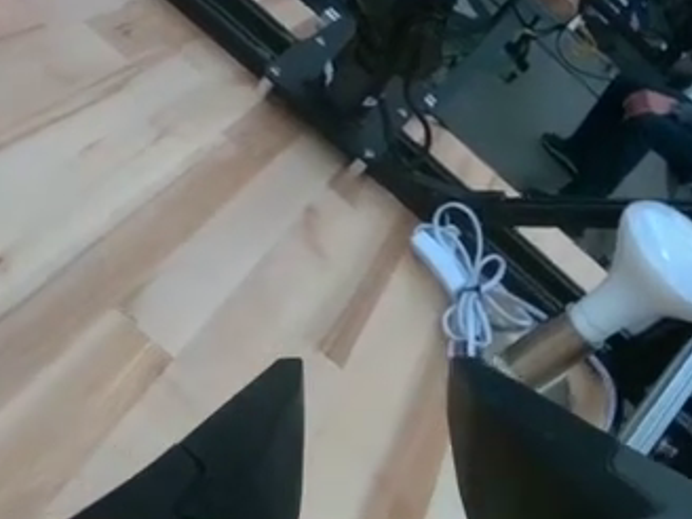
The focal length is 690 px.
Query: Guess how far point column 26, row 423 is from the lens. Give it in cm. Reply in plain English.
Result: I'd say 30.9 cm.
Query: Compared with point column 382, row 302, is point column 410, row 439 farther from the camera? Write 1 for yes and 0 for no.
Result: 0
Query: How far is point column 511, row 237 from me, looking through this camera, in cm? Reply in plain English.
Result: It's 66.4 cm away.
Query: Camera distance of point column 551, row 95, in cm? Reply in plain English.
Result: The camera is 394.0 cm from point column 551, row 95.
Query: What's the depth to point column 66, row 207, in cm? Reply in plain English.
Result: I'd say 39.7 cm.
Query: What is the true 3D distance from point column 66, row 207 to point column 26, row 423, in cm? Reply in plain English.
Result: Best guess: 13.9 cm.
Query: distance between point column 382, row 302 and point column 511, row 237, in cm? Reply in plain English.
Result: That's roughly 20.2 cm.
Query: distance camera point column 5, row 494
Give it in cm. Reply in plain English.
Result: That's 28.6 cm.
